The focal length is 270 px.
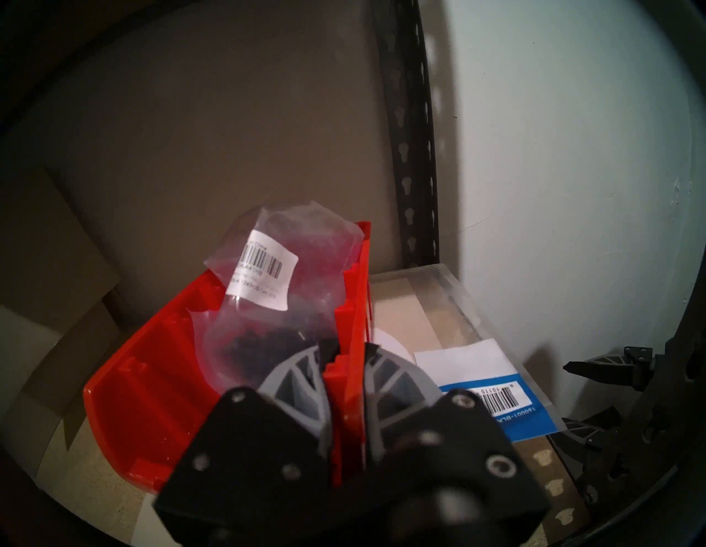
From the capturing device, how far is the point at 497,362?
151mm

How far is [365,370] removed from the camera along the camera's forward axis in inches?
3.81

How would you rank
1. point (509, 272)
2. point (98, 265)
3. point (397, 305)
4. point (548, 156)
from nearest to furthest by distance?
1. point (397, 305)
2. point (98, 265)
3. point (548, 156)
4. point (509, 272)

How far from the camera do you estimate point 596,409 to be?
64.6 centimetres

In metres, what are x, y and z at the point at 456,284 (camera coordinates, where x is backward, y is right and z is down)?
(-0.238, 0.095, 0.011)

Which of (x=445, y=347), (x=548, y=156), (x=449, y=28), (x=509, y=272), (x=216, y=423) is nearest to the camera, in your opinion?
(x=216, y=423)

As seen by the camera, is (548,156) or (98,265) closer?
(98,265)

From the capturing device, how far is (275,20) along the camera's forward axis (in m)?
0.229

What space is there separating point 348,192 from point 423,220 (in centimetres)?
9.7

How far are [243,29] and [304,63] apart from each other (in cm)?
7.3

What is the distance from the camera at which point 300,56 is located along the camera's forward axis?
0.251m

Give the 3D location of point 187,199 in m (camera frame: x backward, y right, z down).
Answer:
(-0.307, -0.198, -0.088)

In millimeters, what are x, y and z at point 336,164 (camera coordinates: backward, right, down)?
(-307, -17, -125)

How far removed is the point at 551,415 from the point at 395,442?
98mm

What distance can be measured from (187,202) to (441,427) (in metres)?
0.353

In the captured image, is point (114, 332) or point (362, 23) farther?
point (114, 332)

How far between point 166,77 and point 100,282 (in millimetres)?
244

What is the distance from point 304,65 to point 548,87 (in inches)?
11.82

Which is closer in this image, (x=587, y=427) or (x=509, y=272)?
(x=587, y=427)

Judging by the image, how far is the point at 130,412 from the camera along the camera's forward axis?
9.9 centimetres

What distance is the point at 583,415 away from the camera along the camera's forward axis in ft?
2.128

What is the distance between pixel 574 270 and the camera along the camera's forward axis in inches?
16.04

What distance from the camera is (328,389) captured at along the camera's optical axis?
93 millimetres
